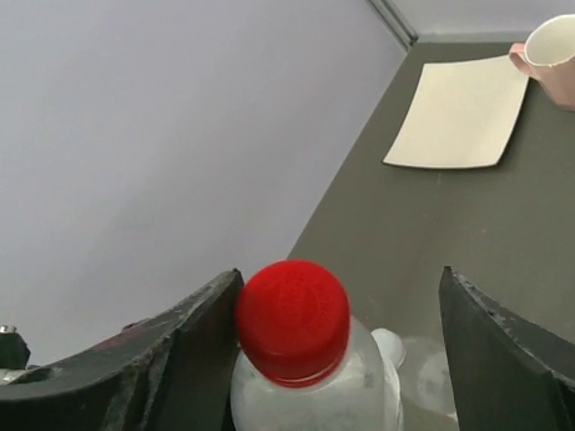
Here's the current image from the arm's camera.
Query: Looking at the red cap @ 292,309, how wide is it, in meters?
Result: about 0.030 m
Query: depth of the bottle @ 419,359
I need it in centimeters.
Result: about 42.9 cm
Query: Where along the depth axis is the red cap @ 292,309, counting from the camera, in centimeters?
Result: about 13.1 cm
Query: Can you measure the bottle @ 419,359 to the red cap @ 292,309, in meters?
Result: about 0.324 m
